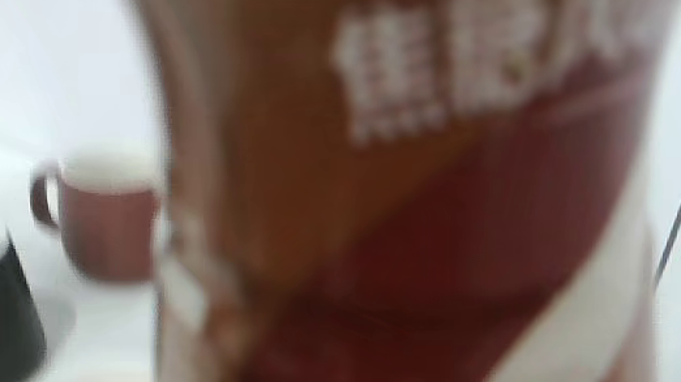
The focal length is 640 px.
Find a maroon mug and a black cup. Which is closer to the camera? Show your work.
Maroon mug: pixel (103, 223), depth ≈ 42.6 cm
Black cup: pixel (18, 334), depth ≈ 36.0 cm
Depths: 36.0 < 42.6
Answer: black cup
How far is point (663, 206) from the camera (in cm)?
40.1
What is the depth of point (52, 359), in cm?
39.2
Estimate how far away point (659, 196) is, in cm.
39.8
